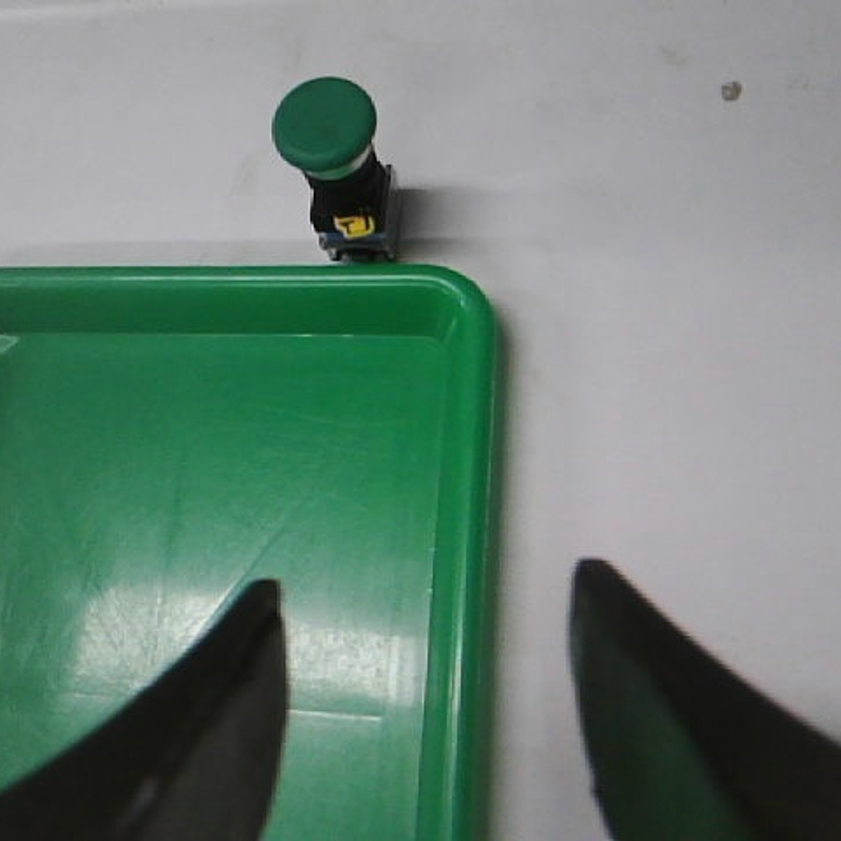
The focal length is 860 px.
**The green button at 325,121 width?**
It measures about 0.038m.

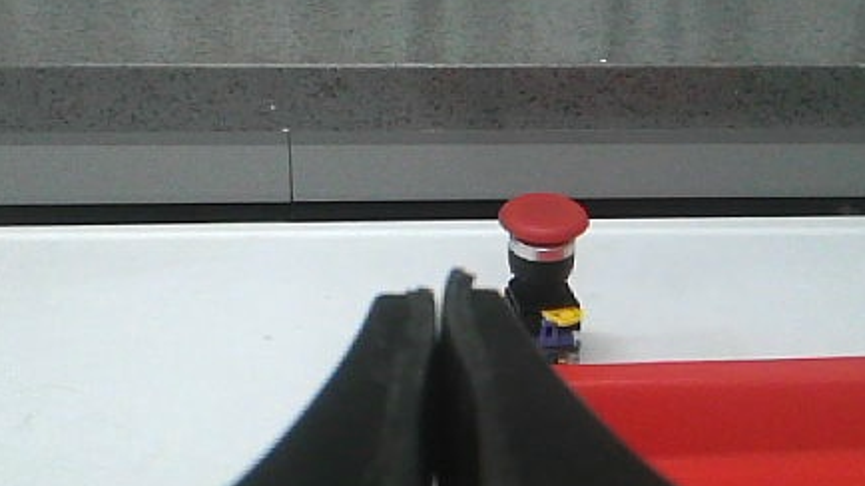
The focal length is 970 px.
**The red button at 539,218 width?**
It measures about 0.038m.

